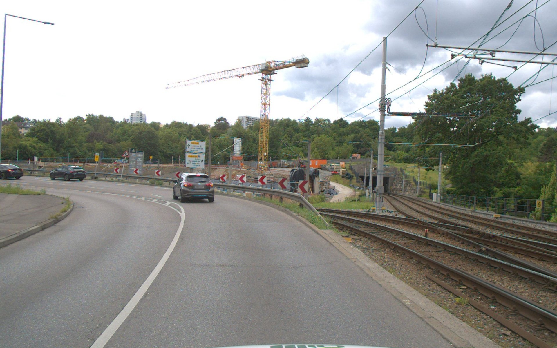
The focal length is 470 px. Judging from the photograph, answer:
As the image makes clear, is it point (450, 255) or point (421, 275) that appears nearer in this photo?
point (421, 275)

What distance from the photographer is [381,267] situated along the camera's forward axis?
8.63 m

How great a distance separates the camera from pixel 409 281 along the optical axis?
7998mm

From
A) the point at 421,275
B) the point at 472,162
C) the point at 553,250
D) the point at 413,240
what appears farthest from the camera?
the point at 472,162

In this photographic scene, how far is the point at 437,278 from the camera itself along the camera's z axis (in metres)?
8.01

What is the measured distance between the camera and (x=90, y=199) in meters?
29.5

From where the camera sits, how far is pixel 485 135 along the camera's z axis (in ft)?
247

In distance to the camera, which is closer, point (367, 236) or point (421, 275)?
point (421, 275)

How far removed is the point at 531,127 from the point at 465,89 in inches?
458

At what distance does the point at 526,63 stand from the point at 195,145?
3135 cm

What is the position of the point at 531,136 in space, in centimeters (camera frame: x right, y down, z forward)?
(3946, -531, 7427)

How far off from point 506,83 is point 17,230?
253 ft

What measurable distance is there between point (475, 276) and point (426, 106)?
230 feet

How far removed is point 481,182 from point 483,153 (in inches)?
518

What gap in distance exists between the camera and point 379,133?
33.3m

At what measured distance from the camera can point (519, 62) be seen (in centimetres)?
1232

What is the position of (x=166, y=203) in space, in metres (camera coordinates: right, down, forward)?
(-6.53, 1.71, 26.19)

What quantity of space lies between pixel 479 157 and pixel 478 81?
15.2m

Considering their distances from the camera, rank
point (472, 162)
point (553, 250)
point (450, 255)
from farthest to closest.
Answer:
1. point (472, 162)
2. point (553, 250)
3. point (450, 255)

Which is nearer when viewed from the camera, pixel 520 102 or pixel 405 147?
pixel 405 147

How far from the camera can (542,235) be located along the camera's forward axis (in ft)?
63.9

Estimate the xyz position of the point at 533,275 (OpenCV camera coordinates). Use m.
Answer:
(4.59, 1.84, 8.60)

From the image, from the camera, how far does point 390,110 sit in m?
33.5
